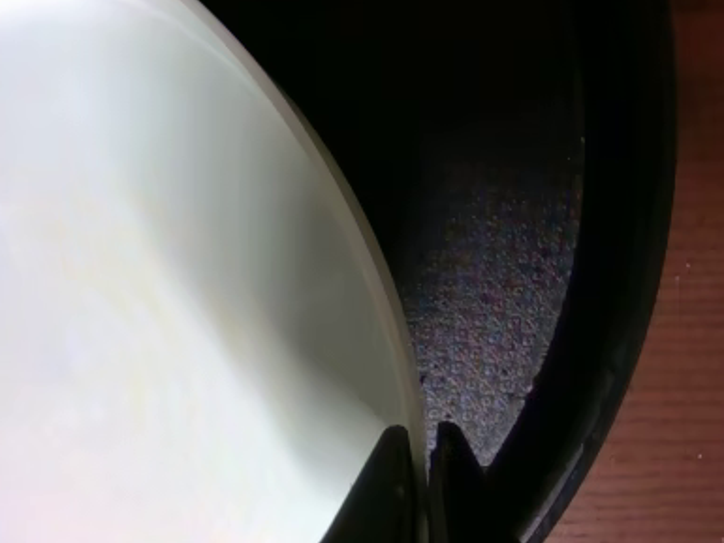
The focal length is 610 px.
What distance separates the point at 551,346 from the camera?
0.543ft

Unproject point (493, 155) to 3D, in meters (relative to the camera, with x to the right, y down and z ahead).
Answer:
(0.035, -0.031, 0.160)

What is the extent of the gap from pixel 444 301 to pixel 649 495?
85mm

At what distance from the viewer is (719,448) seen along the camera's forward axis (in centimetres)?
17.0

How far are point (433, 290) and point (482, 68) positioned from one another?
0.199ft

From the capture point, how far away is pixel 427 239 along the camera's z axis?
165 mm

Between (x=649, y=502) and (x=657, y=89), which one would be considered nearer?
(x=657, y=89)

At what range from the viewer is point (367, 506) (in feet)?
0.225

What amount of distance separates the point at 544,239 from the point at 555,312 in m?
0.021

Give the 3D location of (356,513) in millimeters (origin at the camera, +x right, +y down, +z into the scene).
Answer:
(0, 26, 67)

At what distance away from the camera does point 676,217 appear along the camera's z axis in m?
0.159

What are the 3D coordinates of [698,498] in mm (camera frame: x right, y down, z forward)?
(99, 67, 173)

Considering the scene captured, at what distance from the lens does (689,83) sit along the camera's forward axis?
15.3 centimetres

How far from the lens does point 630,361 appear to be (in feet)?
0.490

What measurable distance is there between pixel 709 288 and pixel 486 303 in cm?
6.3

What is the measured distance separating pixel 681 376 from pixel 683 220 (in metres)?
0.045

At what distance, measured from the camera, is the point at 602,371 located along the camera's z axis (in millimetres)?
151

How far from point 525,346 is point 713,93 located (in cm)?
8.5

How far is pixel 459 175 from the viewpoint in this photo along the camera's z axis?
6.36 inches
